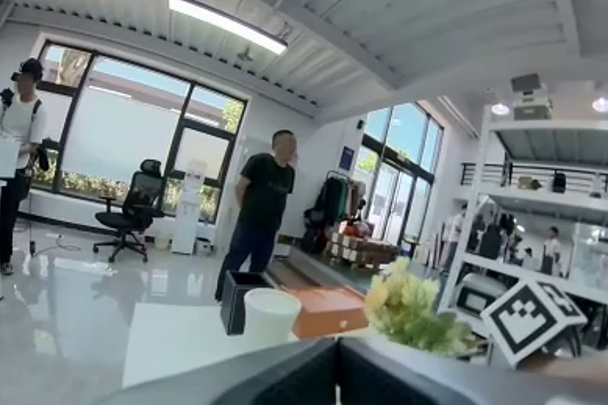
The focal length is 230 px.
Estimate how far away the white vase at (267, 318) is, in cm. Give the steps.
Actual size ≈ 4.9 cm
Endpoints: (246, 318), (295, 320)
Apparent size = sqrt((295 - 246)^2 + (320 - 318)^2) = 49 px
Depth = focal length * actual size / apparent size = 230 * 4.9 / 49 = 23.0 cm
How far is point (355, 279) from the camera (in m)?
2.988
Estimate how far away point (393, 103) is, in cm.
284.9
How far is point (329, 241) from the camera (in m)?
3.832
